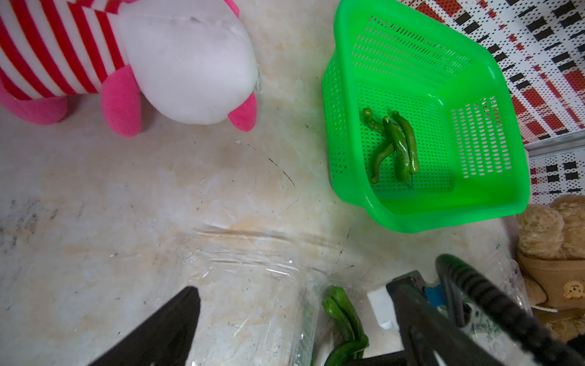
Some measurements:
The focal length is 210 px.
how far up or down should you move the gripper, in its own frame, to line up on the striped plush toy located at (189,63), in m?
0.092 m up
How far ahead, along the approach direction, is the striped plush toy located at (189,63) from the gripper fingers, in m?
0.122 m
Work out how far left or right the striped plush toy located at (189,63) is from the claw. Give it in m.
0.084 m to the left
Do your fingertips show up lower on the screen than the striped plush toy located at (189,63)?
yes
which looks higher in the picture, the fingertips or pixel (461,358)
the fingertips
